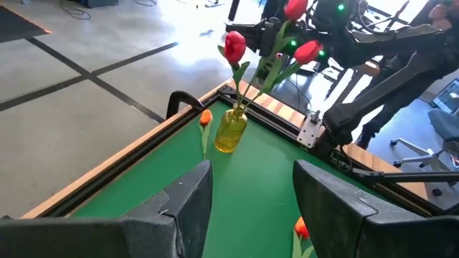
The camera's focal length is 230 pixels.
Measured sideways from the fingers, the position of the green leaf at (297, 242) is twelve centimetres to the right.
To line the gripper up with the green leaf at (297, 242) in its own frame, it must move thirty-one centimetres down.
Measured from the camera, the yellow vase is fifty-five centimetres away.
